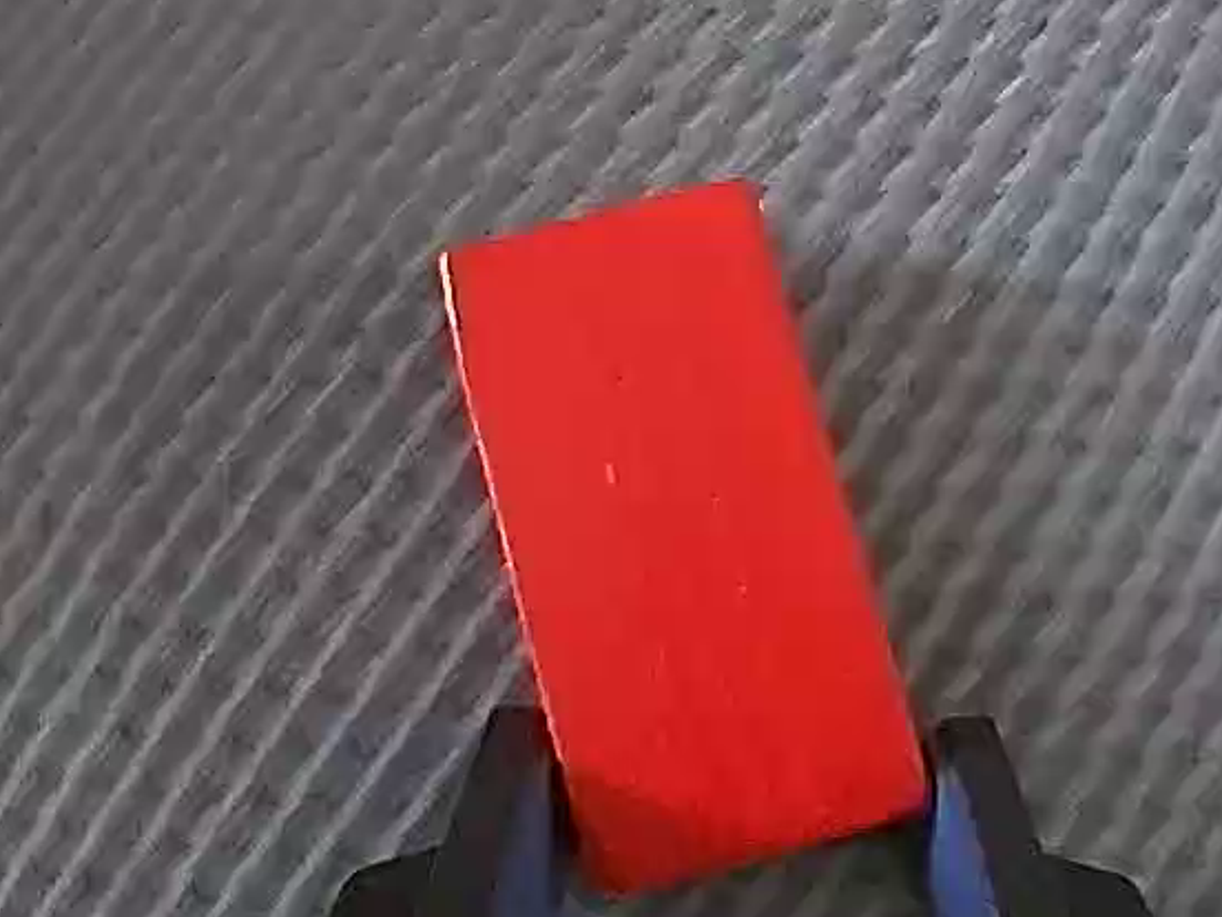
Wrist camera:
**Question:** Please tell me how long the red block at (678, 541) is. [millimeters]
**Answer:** 53 millimeters

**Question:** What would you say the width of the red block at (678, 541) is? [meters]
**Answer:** 0.027 meters

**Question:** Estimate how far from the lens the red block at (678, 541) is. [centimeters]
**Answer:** 10.6 centimeters

